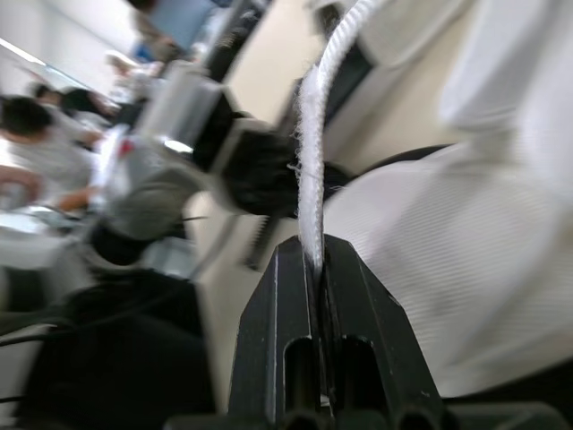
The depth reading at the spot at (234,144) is 197 mm.
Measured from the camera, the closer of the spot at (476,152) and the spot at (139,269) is the spot at (476,152).
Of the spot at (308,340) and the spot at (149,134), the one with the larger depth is the spot at (149,134).
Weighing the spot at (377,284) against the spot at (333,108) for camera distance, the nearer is the spot at (377,284).
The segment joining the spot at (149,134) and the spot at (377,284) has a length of 139 mm.
